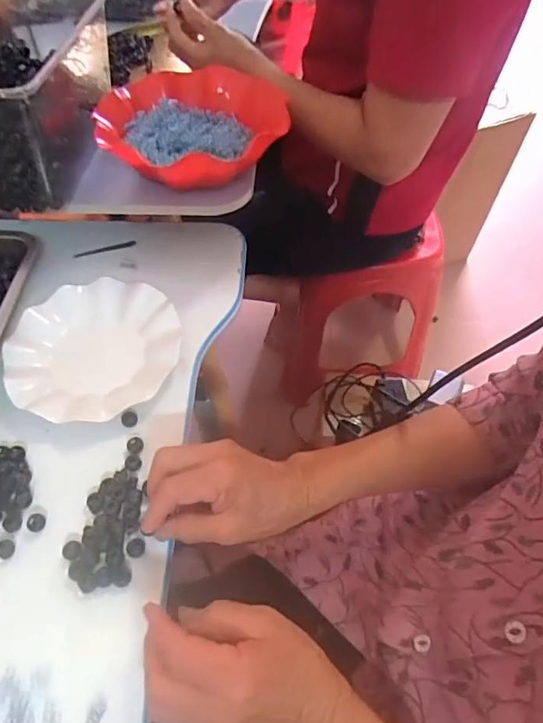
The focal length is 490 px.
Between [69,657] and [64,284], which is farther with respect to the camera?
[64,284]

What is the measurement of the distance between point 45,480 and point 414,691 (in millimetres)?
346

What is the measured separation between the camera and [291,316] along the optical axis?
104.0 centimetres

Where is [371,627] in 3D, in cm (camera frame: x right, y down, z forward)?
(8.3, 22.4, 41.9)

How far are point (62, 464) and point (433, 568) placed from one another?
338mm

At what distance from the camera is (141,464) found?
45.2 cm

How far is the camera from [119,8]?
2.756 ft

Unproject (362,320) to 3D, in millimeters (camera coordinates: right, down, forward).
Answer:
(250, -116, 1378)

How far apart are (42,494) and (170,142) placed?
16.21 inches

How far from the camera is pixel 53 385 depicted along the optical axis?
0.494 meters

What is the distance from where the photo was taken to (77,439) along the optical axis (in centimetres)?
46.5

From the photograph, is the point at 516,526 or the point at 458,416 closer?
the point at 516,526

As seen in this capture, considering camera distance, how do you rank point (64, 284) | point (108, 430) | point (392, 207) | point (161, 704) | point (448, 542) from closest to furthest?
point (161, 704) < point (448, 542) < point (108, 430) < point (64, 284) < point (392, 207)

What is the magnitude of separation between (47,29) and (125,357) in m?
0.761

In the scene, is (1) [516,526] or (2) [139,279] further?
(2) [139,279]

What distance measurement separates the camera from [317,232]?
31.15 inches

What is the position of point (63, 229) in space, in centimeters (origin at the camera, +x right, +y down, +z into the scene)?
(-27.4, -17.4, 63.0)

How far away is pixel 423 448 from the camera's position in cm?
41.6

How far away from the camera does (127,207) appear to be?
0.563m

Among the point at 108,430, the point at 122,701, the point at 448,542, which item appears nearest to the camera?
the point at 122,701

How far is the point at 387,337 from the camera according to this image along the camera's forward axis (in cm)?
143.5

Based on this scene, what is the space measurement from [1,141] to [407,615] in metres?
0.631

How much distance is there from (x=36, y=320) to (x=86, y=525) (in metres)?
0.245
